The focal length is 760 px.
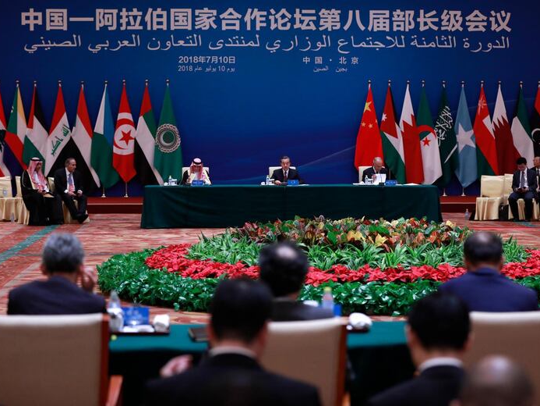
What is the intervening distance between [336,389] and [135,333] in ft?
2.83

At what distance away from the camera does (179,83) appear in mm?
14514

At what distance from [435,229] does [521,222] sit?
589cm

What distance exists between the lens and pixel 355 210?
11038 millimetres

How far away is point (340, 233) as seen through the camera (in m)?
6.49

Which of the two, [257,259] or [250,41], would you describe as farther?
[250,41]

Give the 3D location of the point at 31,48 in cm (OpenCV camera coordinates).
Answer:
(-451, -293, 1442)

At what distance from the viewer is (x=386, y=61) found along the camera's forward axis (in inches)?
576

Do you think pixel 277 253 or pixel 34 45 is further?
pixel 34 45

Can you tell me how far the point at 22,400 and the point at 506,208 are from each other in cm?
1134

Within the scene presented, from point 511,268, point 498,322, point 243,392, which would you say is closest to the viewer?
point 243,392

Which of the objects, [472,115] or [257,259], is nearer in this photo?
[257,259]

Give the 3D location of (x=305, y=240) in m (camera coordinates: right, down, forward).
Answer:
(0.30, 0.33, 6.56)

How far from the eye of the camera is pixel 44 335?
238 cm

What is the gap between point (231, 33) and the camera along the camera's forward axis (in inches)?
573

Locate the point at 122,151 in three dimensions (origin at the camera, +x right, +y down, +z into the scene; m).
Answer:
(-2.78, -0.98, 14.35)

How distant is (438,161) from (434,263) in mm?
8668

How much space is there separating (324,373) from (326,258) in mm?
3623

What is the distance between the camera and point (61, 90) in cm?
1437

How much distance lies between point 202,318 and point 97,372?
2.68 meters

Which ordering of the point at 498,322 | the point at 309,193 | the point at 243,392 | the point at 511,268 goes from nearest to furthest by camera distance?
the point at 243,392
the point at 498,322
the point at 511,268
the point at 309,193

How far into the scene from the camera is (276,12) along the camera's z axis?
1459 cm

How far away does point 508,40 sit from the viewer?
48.1 feet
